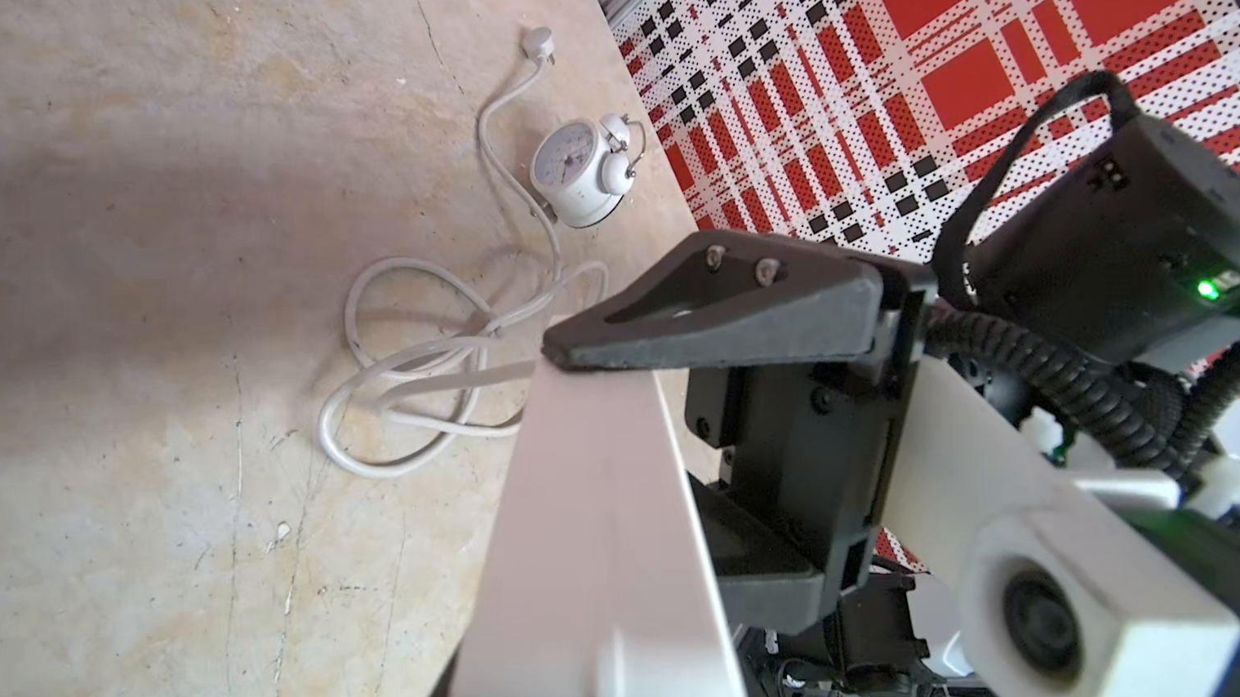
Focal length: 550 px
**Test: the white alarm clock width greater than 4 centimetres?
A) No
B) Yes**
B

**The white alarm clock near (585, 173) and the plug near (536, 41): distance?
A) 21.1 centimetres
B) 9.6 centimetres**
A

**Which object, the white alarm clock or the plug near (536, 41), has more distance to the camera?
A) the plug
B) the white alarm clock**
A

